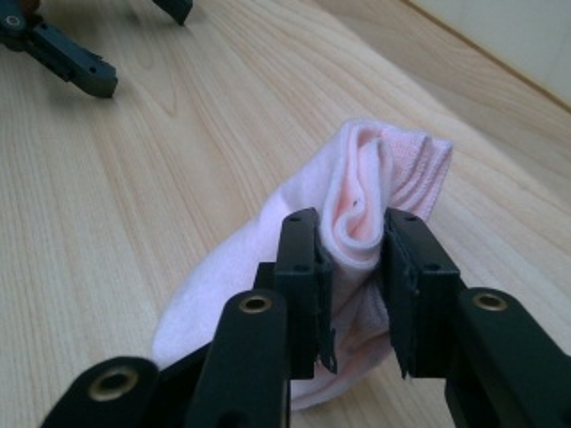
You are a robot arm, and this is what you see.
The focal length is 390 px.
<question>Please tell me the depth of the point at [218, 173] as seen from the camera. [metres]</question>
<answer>0.184 m.</answer>
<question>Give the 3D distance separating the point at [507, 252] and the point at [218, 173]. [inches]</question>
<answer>5.0 in.</answer>
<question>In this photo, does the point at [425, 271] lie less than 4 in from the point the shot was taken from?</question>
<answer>Yes.</answer>
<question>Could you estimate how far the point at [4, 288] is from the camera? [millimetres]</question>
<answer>170 mm.</answer>
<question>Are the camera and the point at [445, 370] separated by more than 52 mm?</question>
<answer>Yes.</answer>
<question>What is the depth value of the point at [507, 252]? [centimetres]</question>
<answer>13.9 cm.</answer>
